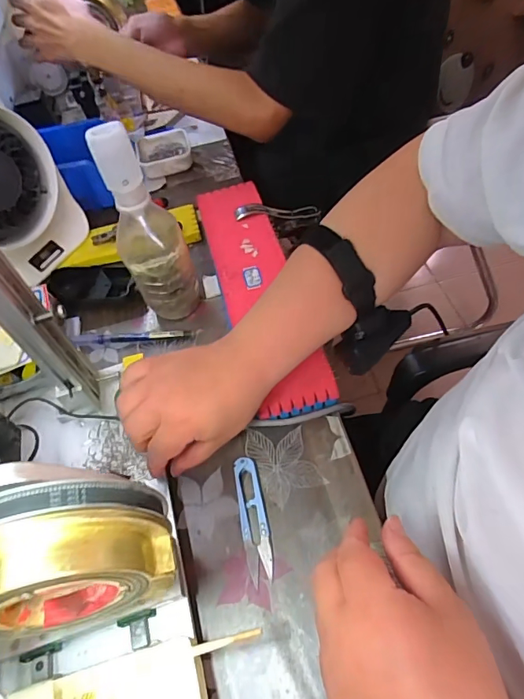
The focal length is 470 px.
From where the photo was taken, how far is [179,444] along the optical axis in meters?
0.366

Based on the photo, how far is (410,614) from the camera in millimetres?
228

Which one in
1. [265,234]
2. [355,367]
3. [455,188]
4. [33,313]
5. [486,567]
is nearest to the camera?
[486,567]

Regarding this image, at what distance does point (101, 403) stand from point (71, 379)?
0.171 ft

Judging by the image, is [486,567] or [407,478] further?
[407,478]

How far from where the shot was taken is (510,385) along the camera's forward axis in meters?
0.309

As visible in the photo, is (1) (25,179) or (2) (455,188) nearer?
(2) (455,188)

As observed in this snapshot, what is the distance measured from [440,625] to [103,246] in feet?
1.789

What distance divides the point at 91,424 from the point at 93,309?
16.3 centimetres

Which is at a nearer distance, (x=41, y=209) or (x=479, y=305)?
(x=41, y=209)

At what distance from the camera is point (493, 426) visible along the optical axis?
299mm

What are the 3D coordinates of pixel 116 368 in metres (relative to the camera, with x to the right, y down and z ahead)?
(-0.150, 0.020, 0.489)

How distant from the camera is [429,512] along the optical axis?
0.332m

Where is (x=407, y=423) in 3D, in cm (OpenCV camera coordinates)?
(15.7, 8.0, 51.1)

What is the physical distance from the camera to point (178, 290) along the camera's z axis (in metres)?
0.513

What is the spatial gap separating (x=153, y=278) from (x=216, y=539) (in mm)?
259

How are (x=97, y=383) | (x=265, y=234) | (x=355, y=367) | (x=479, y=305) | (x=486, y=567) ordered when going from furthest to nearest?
(x=479, y=305), (x=265, y=234), (x=97, y=383), (x=355, y=367), (x=486, y=567)

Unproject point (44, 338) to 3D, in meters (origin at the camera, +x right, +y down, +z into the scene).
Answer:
(-0.175, -0.009, 0.382)

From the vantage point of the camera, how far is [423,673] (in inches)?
8.21

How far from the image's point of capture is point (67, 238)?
0.612 metres

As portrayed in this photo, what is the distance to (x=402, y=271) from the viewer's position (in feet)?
1.287

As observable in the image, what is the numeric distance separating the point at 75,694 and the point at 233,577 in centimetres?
13.1

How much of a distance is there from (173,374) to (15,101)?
55.7cm
